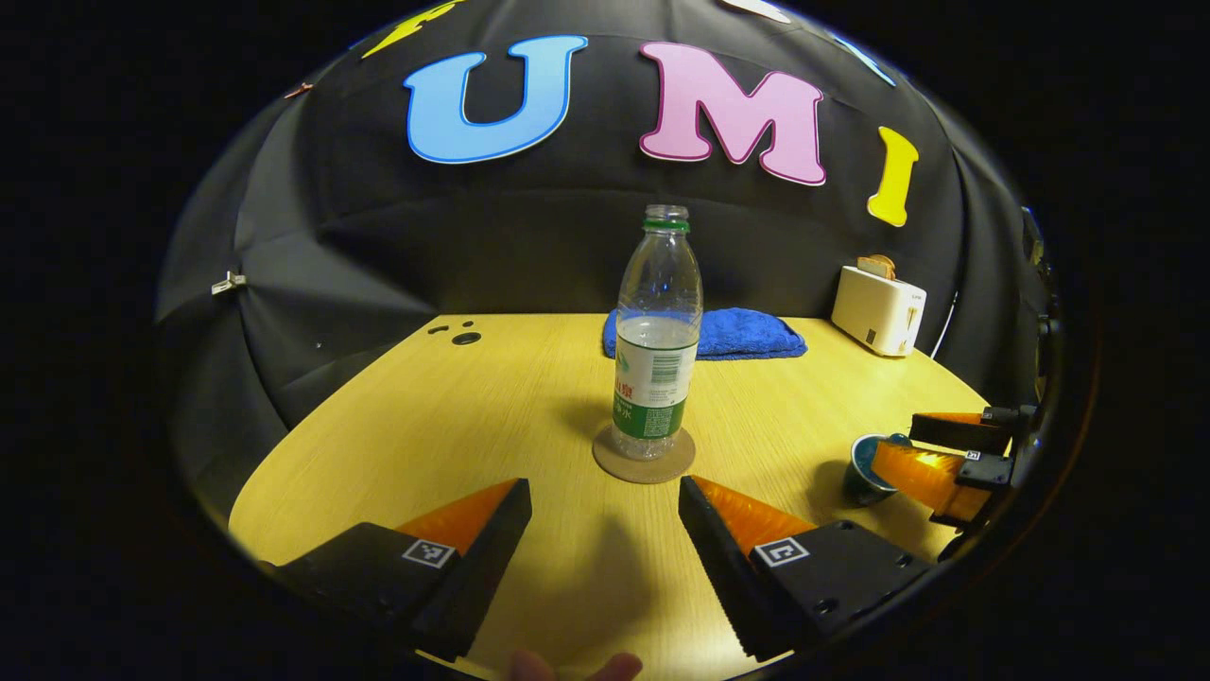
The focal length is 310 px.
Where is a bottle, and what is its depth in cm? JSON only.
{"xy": [662, 280], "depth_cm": 18.3}
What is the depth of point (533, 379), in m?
0.365
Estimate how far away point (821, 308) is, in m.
0.562
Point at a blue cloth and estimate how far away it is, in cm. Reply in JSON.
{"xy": [745, 334], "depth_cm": 42.1}
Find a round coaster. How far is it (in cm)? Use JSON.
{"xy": [653, 471], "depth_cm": 23.3}
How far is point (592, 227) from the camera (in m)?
0.463
